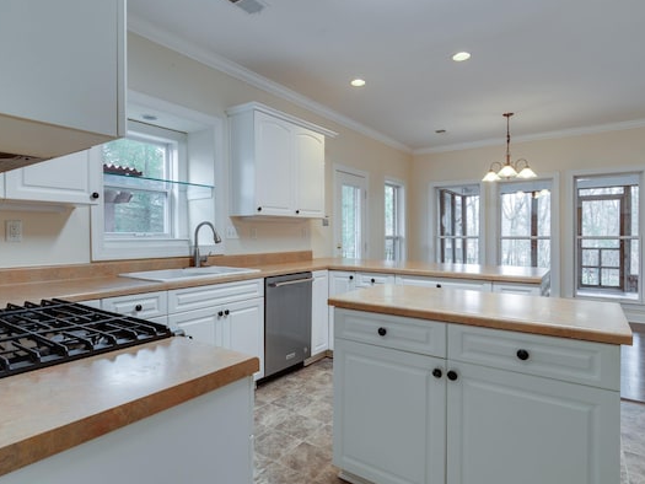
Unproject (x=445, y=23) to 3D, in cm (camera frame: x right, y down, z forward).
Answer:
(85, -152, 274)

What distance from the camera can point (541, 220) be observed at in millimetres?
5882

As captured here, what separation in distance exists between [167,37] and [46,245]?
1677mm

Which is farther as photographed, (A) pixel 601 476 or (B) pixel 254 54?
(B) pixel 254 54

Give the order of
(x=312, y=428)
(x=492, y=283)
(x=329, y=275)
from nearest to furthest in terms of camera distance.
(x=312, y=428) < (x=492, y=283) < (x=329, y=275)

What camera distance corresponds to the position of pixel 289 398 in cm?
278

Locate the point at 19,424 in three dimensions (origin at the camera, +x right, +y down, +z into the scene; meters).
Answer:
(-0.46, 0.28, 0.58)

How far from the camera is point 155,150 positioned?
10.0 ft

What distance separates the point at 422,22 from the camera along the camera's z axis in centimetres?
272

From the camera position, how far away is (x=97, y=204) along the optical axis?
228 cm

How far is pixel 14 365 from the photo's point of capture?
0.77 m

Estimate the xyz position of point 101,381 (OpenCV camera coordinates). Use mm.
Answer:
(-426, 268, 739)

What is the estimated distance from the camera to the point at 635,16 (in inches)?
107

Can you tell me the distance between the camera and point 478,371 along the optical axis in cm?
152

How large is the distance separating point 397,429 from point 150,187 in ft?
7.83

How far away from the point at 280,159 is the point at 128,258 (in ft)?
5.00

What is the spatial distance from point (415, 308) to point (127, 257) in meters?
1.98

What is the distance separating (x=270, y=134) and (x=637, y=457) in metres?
3.19

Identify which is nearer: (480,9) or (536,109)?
(480,9)

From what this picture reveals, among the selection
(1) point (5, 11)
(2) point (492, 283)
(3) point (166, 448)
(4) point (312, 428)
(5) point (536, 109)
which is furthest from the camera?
(5) point (536, 109)

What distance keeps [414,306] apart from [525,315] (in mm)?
411

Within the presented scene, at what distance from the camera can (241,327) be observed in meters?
2.71

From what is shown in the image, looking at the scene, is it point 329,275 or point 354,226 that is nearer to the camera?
point 329,275
